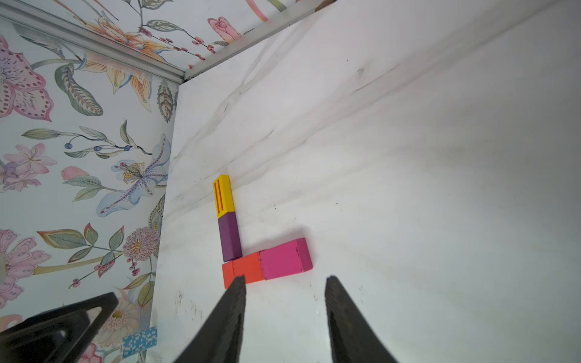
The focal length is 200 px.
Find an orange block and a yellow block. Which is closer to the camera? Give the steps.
Orange block: pixel (245, 266), depth ~ 24.9 cm
Yellow block: pixel (222, 191), depth ~ 30.2 cm
Comparison: 24.9 < 30.2
Closer: orange block
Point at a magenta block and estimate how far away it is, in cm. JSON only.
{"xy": [285, 260], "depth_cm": 20.5}
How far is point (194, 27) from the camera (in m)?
0.376
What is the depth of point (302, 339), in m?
0.201
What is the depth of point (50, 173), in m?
0.427
